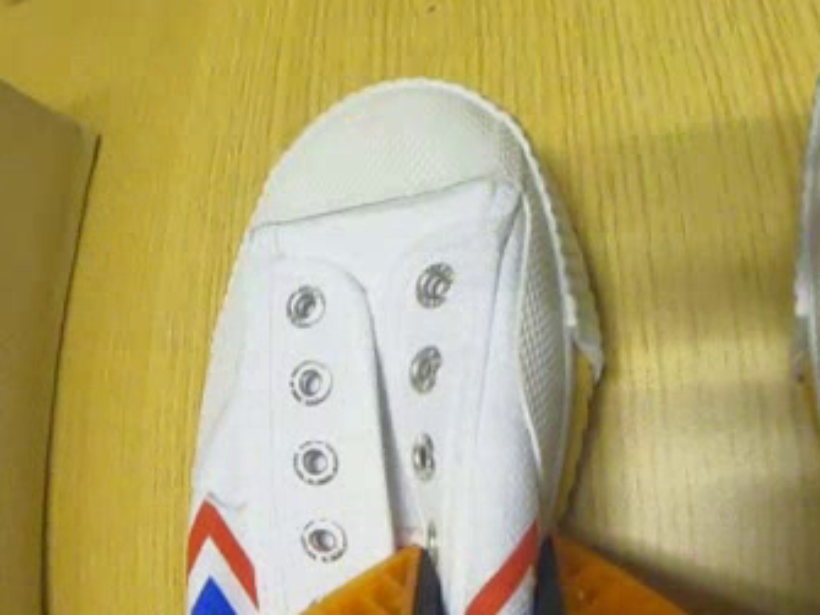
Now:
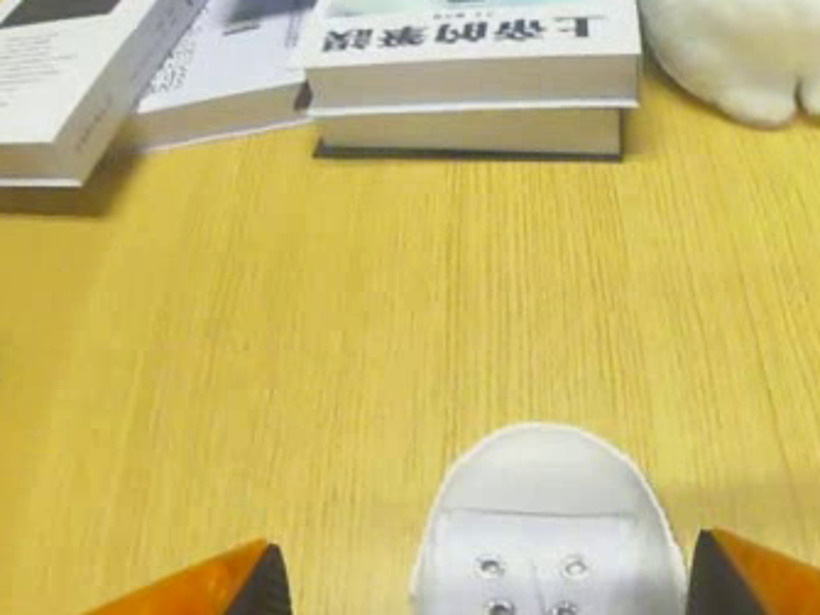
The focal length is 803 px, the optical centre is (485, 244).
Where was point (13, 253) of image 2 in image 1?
[110, 3]
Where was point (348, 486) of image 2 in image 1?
[637, 146]
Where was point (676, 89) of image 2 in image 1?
out of view
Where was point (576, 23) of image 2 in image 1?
out of view
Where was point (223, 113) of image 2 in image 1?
out of view
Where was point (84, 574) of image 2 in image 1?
hidden
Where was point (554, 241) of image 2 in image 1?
out of view
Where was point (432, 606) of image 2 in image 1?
out of view
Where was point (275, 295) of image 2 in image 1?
out of view
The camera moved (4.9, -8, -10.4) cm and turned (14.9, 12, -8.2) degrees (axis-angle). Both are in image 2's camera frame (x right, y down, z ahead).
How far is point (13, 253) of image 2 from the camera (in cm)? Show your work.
Same point in image 1: (110, 3)
Lens distortion: too large to triangulate
Depth by eye ~ 42.1 cm
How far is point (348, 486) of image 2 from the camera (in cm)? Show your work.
Same point in image 1: (637, 146)
Lens distortion: too large to triangulate
Depth by eye ~ 30.6 cm
